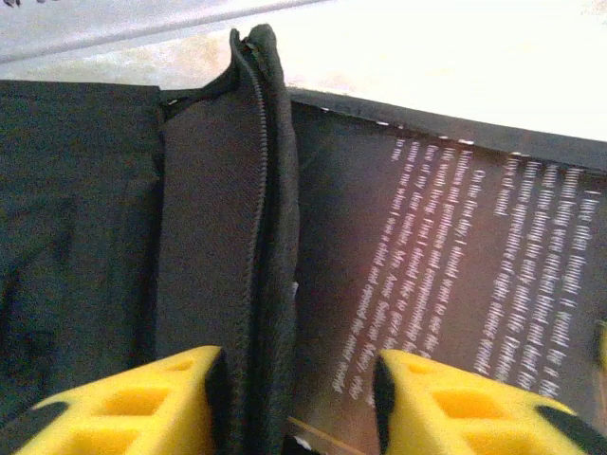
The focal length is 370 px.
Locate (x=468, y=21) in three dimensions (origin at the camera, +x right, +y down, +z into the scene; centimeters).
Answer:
(20.9, -25.6, 45.1)

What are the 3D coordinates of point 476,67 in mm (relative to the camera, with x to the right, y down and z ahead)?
(207, -188, 426)

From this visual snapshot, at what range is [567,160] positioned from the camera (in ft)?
0.414

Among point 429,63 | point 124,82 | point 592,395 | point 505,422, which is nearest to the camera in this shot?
point 505,422

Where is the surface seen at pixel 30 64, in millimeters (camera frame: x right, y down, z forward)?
(-272, -169, 377)

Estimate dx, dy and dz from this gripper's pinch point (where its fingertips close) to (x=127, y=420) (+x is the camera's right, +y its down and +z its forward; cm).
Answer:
(-2.8, -0.3, -3.4)

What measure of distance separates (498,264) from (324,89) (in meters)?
0.315

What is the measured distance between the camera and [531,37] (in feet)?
1.483

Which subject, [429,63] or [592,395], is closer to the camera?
[592,395]

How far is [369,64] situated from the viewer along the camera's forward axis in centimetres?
41.3

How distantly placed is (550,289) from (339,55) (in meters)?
0.365

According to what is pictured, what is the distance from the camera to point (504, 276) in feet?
0.416

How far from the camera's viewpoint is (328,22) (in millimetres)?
430

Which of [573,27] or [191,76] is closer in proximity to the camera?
[191,76]

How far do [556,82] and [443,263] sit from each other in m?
0.427

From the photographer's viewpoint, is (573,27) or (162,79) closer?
(162,79)

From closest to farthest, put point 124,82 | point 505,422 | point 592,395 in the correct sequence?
point 505,422, point 592,395, point 124,82

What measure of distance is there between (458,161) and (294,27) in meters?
0.354

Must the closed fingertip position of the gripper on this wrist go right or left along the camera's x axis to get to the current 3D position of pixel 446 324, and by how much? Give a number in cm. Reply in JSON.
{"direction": "right", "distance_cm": 5.1}

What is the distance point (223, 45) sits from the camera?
40.4 cm

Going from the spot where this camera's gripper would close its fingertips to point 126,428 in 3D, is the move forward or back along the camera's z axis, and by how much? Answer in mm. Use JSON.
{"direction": "back", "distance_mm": 36}

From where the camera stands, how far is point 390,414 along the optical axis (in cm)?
8.7

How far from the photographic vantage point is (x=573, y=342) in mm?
115

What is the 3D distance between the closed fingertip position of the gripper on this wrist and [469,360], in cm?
6.4

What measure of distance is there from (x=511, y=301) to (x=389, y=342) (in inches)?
1.72

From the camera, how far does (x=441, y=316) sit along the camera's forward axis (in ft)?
0.428

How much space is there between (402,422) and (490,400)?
1.8 cm
